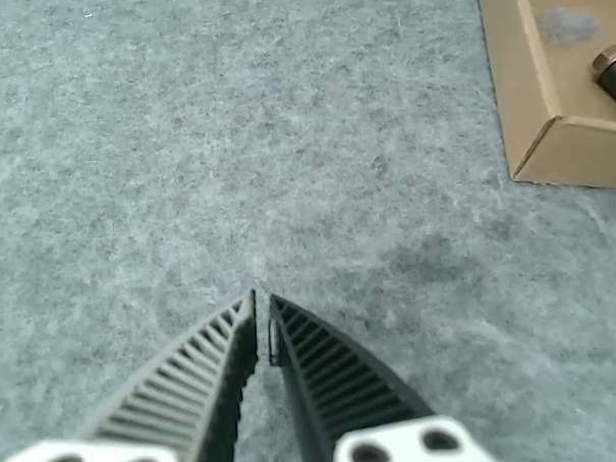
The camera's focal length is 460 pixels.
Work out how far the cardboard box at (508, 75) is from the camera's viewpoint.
Approximately 206 mm.
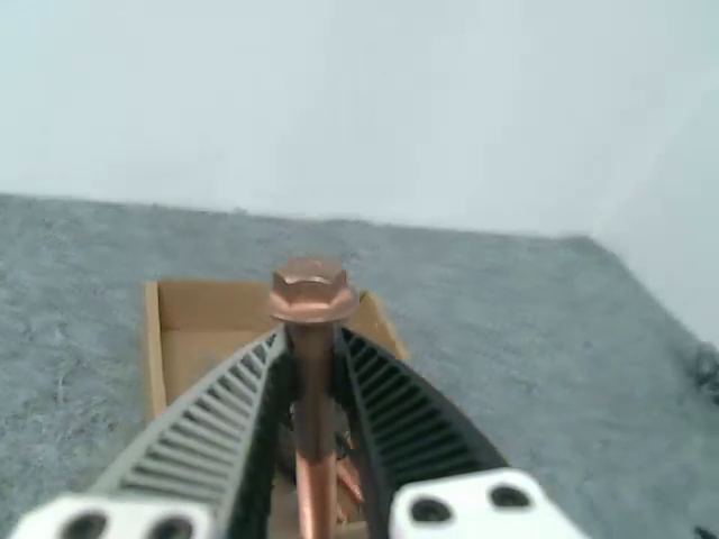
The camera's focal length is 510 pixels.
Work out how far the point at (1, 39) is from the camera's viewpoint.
Approximately 300 mm.
